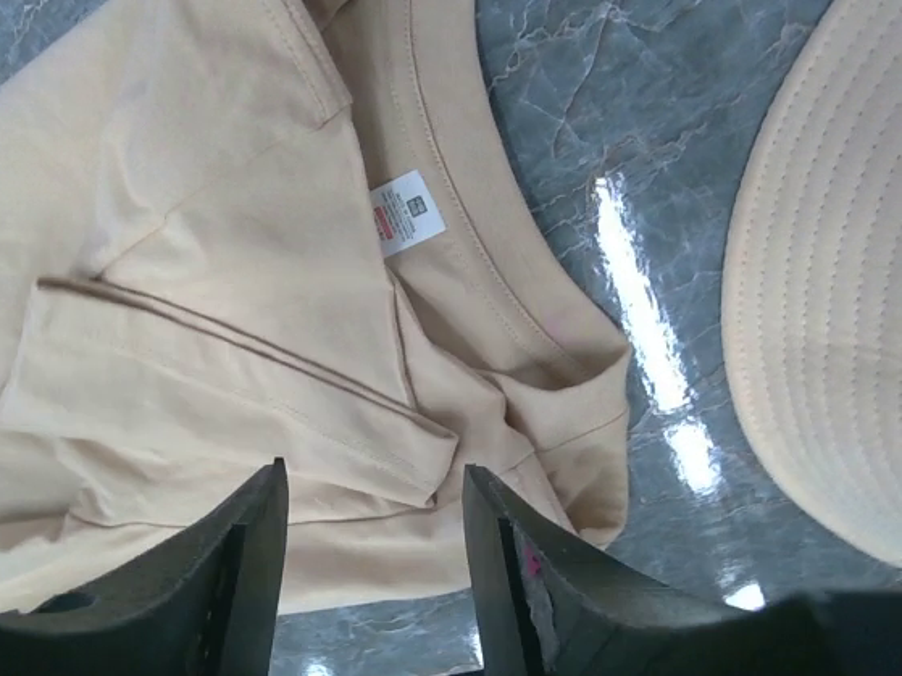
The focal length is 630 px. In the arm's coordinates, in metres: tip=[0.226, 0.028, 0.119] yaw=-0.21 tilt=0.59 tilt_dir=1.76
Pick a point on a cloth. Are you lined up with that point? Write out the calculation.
Cloth: pixel (139, 299)
Spot straight below the gripper: (443, 360)
Offset right in the image ~ -0.122 m
Offset up in the image ~ 0.021 m
Image right, in the arm's axes = (cos(yaw), sin(yaw)) = (cos(-0.21), sin(-0.21)) = (0.978, -0.208)
Image up, in the arm's axes = (-sin(yaw), cos(yaw)) = (0.208, 0.978)
Move = offset right * image right + offset up * image up = -0.122 * (0.978, -0.208) + 0.021 * (0.208, 0.978) = (-0.115, 0.046) m
Target = tip + move = (0.226, 0.028) + (-0.115, 0.046) = (0.111, 0.074) m
Length of the move = sqrt((-0.115)**2 + 0.046**2) = 0.124 m
Lined up (within 0.02 m)? 0.124 >= 0.02, so no
